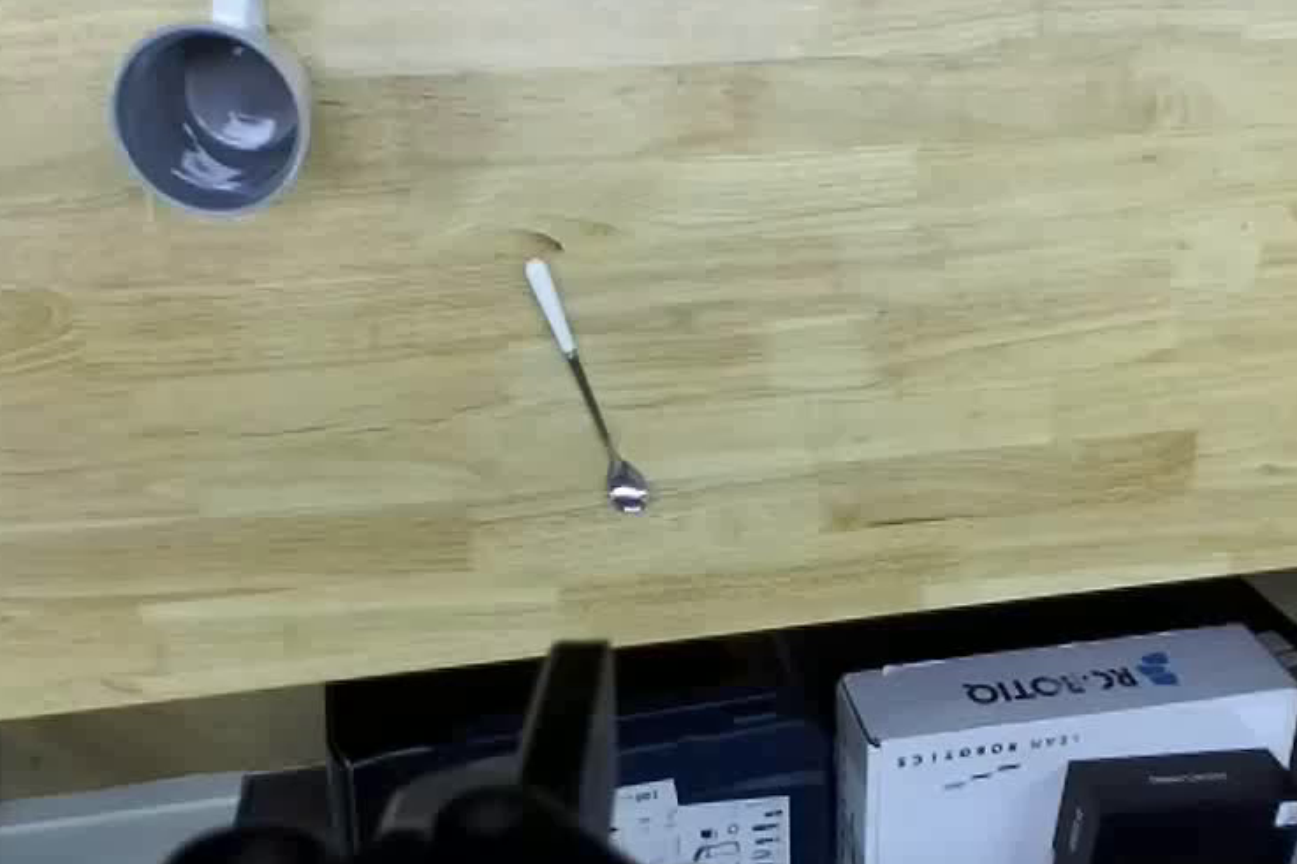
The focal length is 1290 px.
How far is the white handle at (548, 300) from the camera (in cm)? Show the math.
Physical size ≈ 5.9 cm
Endpoints: (532, 261), (571, 354)
Size in the image = sqrt((571 - 532)^2 + (354 - 261)^2) = 101 px
Distance = focal length * physical size / size in the image = 1290 * 5.9 / 101 = 75.4 cm
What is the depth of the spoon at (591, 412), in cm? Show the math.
Physical size ≈ 17.0 cm
Endpoints: (524, 266), (638, 513)
Size in the image = sqrt((638 - 524)^2 + (513 - 266)^2) = 272 px
Distance = focal length * physical size / size in the image = 1290 * 17.0 / 272 = 80.6 cm
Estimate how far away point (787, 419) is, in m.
0.840
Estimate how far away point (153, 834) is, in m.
1.558
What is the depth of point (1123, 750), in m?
1.197
